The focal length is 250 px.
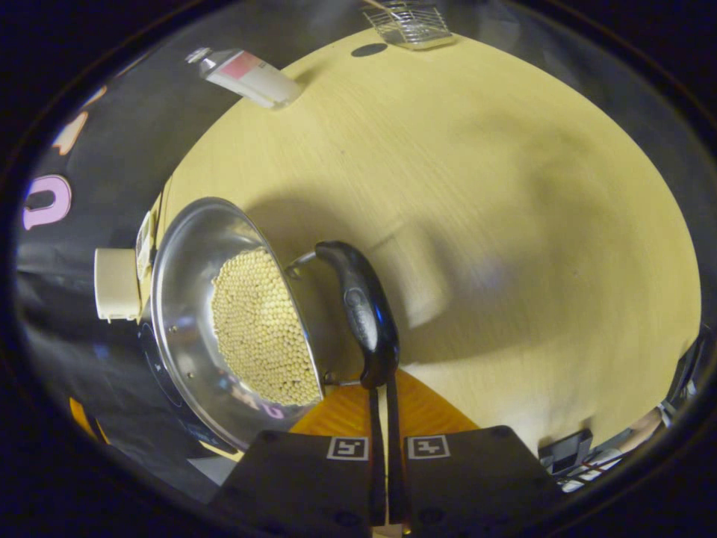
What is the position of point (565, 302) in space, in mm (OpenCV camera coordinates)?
(138, 24, 114)

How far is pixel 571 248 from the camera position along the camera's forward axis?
0.370 feet

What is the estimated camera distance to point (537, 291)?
12.4 centimetres

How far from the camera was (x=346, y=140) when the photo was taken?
192mm

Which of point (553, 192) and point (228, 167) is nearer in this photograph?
point (553, 192)

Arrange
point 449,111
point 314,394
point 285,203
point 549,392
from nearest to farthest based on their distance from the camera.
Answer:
point 549,392
point 449,111
point 314,394
point 285,203

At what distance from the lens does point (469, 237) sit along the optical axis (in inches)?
5.77

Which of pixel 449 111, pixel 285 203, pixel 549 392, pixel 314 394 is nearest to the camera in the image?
pixel 549 392

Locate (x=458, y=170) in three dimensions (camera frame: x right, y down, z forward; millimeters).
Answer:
(71, -82, 150)

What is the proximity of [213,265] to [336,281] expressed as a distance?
6.33 inches

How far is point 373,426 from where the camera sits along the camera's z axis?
0.079 meters

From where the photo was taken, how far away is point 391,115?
17.4 centimetres

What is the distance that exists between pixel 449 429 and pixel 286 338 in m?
0.169

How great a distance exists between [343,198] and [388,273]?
0.080m

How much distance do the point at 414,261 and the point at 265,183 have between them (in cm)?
18.8

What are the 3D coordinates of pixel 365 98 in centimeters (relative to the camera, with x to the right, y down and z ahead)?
(0.3, -20.0, 18.6)

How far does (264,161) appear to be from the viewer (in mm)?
239

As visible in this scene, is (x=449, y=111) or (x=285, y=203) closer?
(x=449, y=111)

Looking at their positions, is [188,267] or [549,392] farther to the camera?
[188,267]

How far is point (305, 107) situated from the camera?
0.725ft

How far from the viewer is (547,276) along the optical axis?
0.398 feet

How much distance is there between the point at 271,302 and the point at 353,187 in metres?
0.138

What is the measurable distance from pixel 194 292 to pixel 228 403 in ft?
0.546
